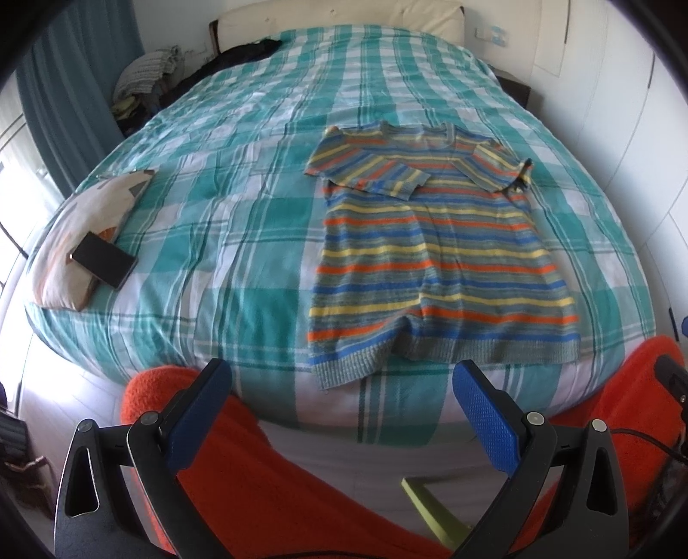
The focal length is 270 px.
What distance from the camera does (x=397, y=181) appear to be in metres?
0.433

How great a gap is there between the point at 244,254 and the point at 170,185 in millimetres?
338

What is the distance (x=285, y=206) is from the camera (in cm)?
42.0

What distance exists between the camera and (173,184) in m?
0.495

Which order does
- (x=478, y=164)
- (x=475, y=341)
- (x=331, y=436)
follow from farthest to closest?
(x=478, y=164), (x=331, y=436), (x=475, y=341)

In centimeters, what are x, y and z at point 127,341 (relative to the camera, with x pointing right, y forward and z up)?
(-35.0, 32.7, -9.0)

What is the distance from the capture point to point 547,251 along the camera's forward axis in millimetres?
341

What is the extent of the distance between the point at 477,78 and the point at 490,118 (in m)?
0.607

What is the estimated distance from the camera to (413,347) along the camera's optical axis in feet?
0.965

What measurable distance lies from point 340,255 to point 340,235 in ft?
0.118

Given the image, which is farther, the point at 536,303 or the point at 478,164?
the point at 478,164

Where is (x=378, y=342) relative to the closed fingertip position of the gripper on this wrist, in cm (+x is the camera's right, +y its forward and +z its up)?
(4.2, 16.2, -2.7)

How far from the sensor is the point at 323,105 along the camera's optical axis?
2.171 feet

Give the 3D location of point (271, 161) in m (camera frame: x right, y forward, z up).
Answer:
(-0.141, 0.491, 0.256)

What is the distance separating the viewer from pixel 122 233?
42.7cm

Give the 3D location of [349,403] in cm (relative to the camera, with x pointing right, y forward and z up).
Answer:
(1.1, 29.9, -14.0)

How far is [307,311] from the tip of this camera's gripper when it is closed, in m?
0.198

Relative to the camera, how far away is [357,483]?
633 millimetres

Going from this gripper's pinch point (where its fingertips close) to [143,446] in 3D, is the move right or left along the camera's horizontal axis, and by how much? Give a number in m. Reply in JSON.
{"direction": "left", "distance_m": 0.055}

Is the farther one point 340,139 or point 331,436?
point 340,139

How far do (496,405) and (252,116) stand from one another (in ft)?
2.880

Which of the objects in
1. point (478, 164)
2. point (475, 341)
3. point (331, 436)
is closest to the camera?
point (475, 341)

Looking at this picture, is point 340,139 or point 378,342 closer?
point 378,342

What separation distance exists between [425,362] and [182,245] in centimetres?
41.9

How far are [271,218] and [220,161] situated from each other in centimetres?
26.4

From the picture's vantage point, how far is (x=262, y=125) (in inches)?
23.83

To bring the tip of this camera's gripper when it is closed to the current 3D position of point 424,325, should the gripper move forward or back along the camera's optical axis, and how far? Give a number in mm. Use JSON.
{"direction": "forward", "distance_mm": 167}
